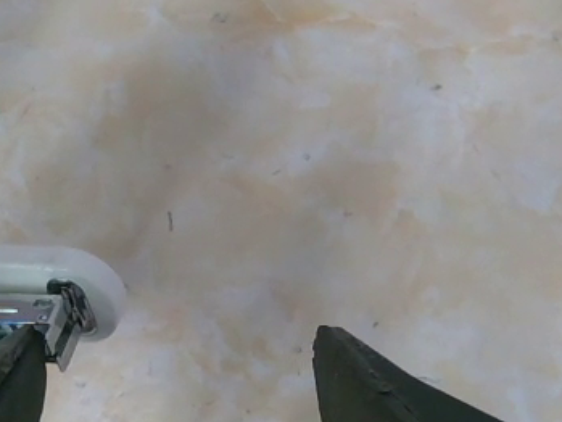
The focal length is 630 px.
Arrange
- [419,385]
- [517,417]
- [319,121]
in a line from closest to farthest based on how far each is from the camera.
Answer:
[419,385] < [517,417] < [319,121]

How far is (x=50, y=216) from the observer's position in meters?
0.237

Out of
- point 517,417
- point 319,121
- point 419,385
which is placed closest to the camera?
point 419,385

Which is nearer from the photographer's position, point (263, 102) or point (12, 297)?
point (12, 297)

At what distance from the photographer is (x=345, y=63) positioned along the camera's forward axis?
0.815 feet

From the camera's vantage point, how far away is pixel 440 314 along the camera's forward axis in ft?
0.750

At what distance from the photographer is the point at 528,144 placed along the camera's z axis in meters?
0.241

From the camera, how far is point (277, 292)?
23.1cm

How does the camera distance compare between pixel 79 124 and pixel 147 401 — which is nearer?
pixel 147 401

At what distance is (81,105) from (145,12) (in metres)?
0.046

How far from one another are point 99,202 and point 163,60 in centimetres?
6.2

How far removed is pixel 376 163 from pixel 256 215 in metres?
0.048

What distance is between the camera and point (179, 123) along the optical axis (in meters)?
0.244

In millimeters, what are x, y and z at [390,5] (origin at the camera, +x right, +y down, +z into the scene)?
(41, -78, 253)

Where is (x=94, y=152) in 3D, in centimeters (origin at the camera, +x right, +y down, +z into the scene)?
(-7.3, -2.3, 24.2)

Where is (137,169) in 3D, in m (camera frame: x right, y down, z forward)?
(-0.055, -0.016, 0.240)

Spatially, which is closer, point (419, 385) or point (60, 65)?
point (419, 385)

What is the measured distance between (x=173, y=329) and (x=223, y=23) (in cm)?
12.1

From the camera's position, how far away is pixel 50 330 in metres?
0.135

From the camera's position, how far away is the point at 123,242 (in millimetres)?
235

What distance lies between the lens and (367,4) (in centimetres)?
25.3

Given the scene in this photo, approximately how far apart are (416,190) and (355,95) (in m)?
0.042
